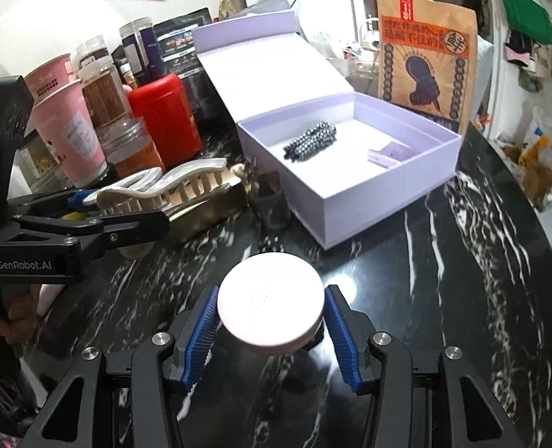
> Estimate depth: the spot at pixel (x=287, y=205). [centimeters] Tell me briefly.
Depth: 24.9 cm.
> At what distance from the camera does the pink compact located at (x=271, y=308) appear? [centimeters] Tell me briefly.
About 10.5 cm.
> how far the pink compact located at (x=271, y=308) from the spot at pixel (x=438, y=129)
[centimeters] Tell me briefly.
Around 31.6 cm, point to point.
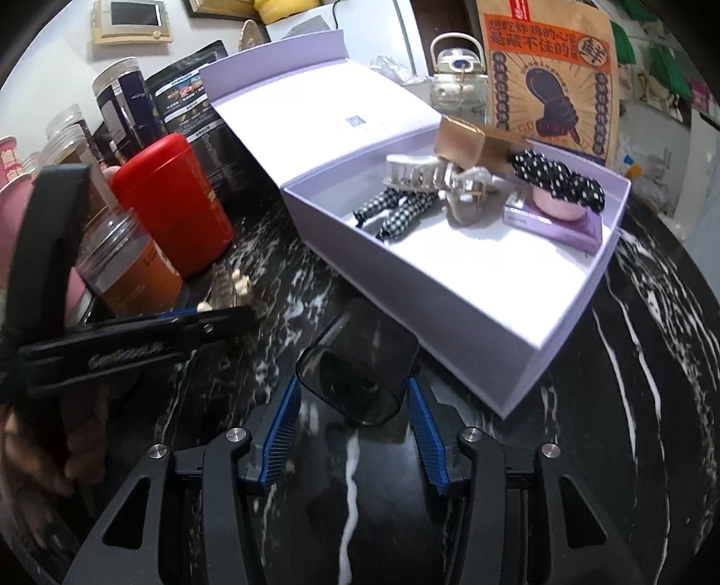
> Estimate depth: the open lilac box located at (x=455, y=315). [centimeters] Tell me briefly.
Depth: 10.7 cm.
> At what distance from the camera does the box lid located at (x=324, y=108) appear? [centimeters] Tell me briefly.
About 25.2 cm.
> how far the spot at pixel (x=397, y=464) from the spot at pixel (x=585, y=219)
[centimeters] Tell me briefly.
Around 22.7 cm, point to point.
